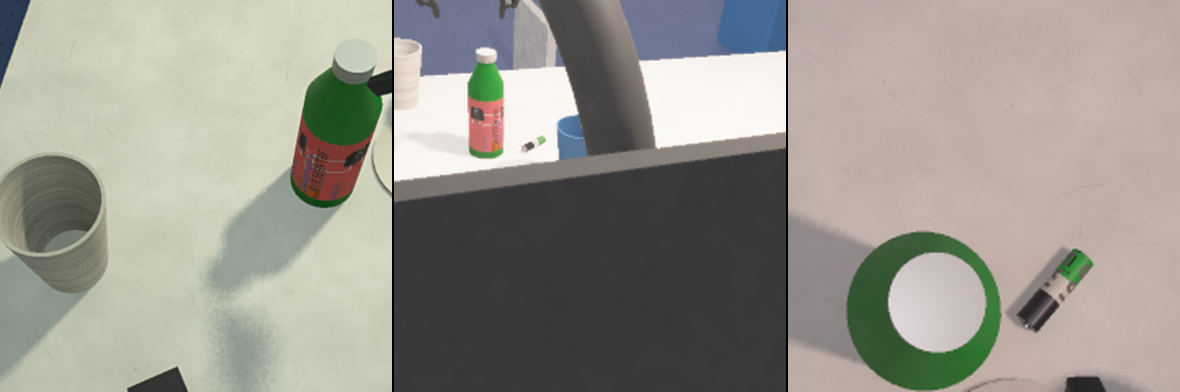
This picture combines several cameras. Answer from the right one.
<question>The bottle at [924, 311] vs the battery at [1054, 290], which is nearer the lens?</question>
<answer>The bottle</answer>
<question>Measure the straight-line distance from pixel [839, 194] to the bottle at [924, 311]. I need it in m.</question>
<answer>0.196 m</answer>
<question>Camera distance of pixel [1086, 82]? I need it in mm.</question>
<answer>437 mm</answer>
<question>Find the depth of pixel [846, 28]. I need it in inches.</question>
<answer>16.5 in</answer>
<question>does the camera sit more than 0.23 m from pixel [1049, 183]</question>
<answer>Yes</answer>
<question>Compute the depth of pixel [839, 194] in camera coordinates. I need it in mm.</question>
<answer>399 mm</answer>
